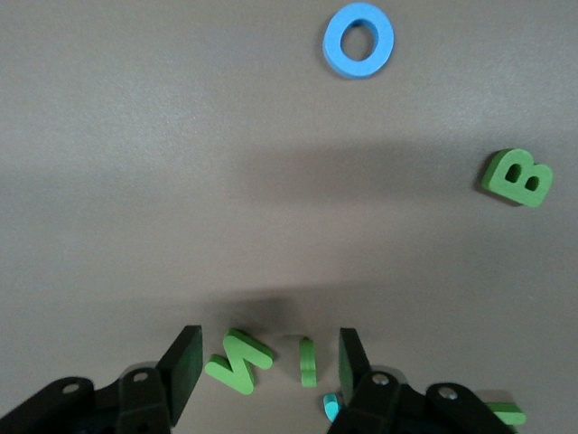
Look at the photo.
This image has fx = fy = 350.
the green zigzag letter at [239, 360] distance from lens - 20cm.
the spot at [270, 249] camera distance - 19cm.
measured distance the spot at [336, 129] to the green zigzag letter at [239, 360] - 14cm.
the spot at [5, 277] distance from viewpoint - 20cm.
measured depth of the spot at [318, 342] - 21cm.
